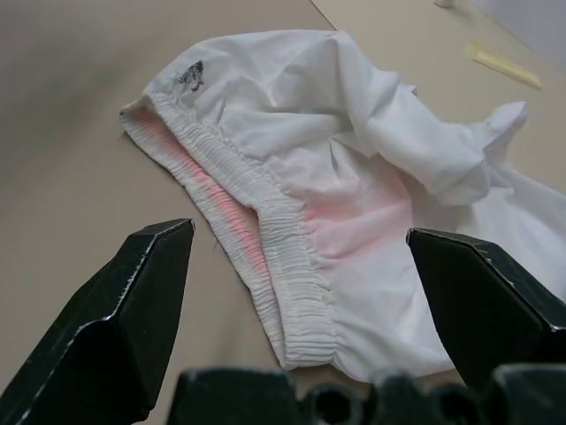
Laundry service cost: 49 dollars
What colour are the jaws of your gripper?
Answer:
Black
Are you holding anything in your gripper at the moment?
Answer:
No, my gripper is open and isn't holding anything.
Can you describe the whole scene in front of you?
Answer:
A crumpled piece of white fabric with a gathered, elasticated edge lies on a plain beige surface, with pinkish patches showing on it. The dark jaws of my gripper are open at the bottom of the view, and a strip of yellowish tape is stuck to the surface near the top right.
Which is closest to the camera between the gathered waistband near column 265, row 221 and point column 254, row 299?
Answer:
Point column 254, row 299.
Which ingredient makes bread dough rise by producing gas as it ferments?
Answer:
Yeast
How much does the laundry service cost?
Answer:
49 dollars
